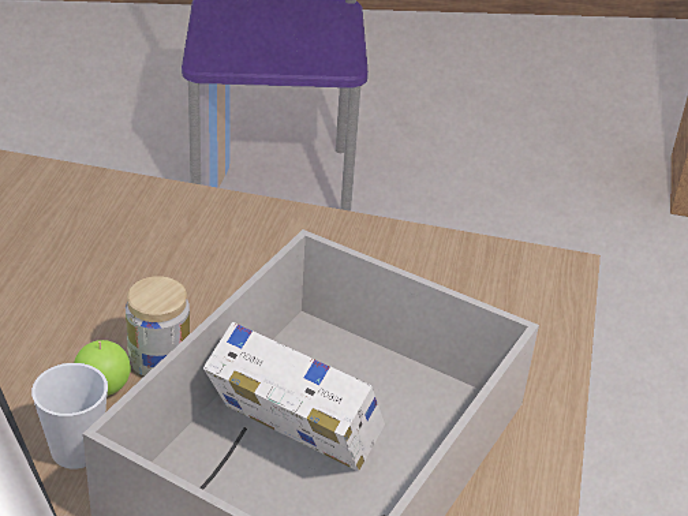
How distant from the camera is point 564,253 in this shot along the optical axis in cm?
160.3

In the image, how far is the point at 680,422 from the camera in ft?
8.54

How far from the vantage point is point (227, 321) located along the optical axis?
51.17 inches

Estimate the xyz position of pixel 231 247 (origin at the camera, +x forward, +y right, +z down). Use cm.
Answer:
(156.8, -14.9, -1.3)

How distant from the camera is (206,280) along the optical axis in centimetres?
151.2

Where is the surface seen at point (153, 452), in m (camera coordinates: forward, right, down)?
(1.257, -0.203, 0.207)

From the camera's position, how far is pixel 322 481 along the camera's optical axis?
125.8 cm

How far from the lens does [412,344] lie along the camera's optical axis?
140.2 centimetres

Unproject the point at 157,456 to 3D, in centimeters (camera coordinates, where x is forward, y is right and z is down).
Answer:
(126.9, -20.0, 21.4)

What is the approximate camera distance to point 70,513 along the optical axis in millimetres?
1204

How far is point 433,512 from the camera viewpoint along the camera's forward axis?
1188 mm

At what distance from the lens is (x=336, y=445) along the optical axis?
1229 mm
